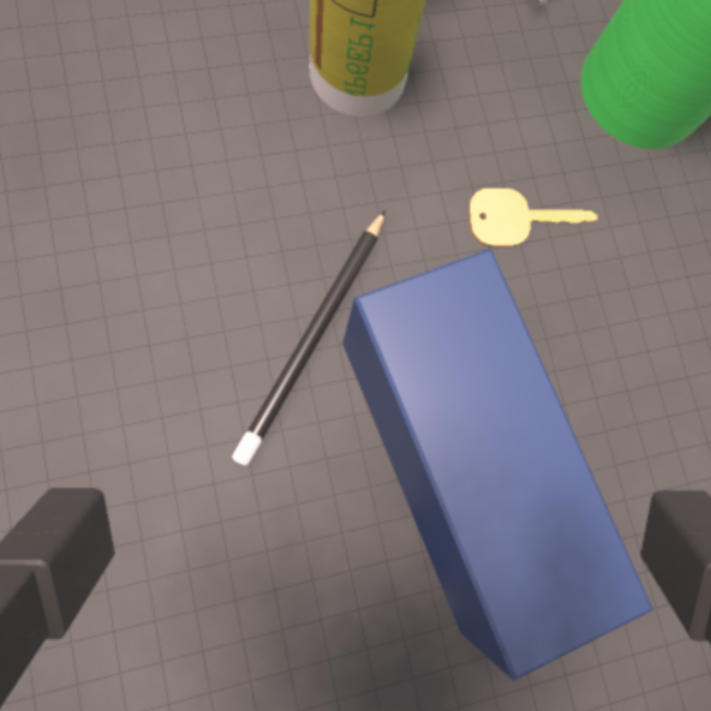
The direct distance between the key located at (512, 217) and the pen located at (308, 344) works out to 11.3 cm.
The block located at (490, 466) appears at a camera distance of 19.5 cm.
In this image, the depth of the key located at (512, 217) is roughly 28.5 cm.
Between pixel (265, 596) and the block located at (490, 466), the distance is 11.1 cm.
